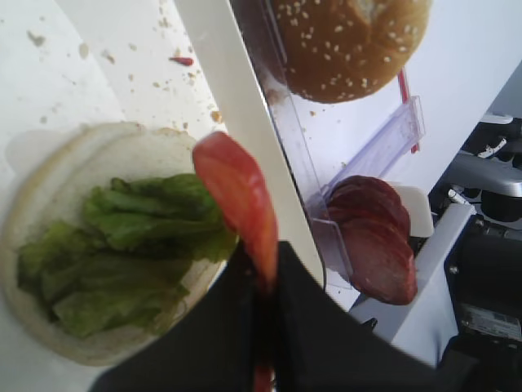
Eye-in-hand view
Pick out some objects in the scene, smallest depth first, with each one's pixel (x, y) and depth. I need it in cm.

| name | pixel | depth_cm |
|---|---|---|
| green lettuce leaf | [59, 247] | 12.9 |
| green lettuce leaf | [55, 283] | 12.9 |
| green lettuce leaf | [112, 291] | 13.4 |
| green lettuce leaf | [126, 221] | 13.4 |
| green lettuce leaf | [186, 192] | 15.0 |
| green lettuce leaf | [215, 246] | 15.0 |
| sesame seed bun | [337, 51] | 16.6 |
| red sausage slice | [382, 262] | 21.5 |
| red sausage slice | [356, 202] | 23.0 |
| red sausage slice | [377, 184] | 23.3 |
| clear plastic container | [323, 145] | 26.2 |

